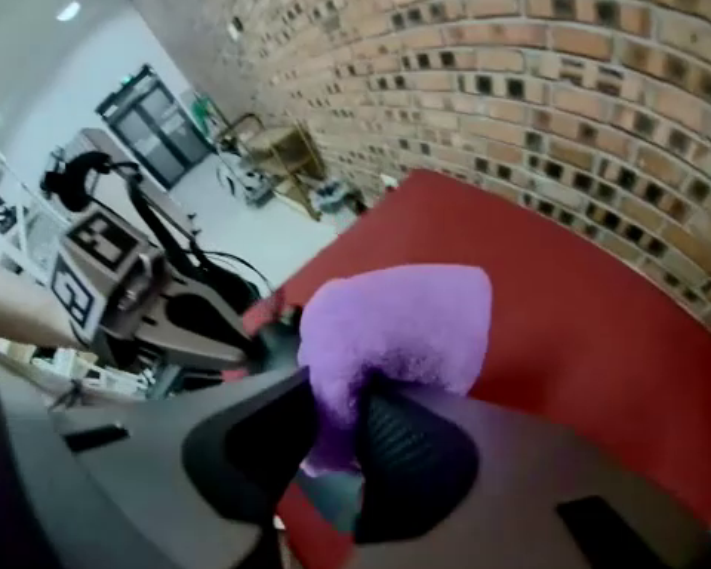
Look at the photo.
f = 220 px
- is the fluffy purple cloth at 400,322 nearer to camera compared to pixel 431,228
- yes
